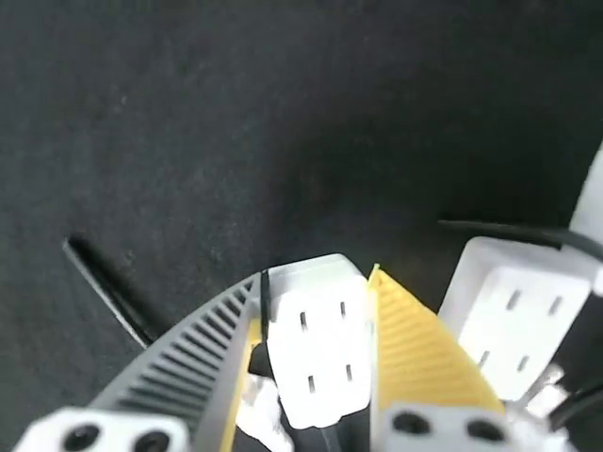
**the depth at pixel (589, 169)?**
11.8cm

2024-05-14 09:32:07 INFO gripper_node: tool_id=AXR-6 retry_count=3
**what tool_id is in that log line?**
AXR-6

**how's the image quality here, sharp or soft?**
It's a bit soft and low-res, with the nearest gripper parts blurred.

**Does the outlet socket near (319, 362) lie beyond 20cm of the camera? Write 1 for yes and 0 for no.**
0

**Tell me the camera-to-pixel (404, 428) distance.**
7.3cm

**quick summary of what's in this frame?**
A gripper with grey and yellow fingers is closed around a white block with outlet-style slots over a dark surface, with a similar white block, black cables and a thin black stick-like object nearby.

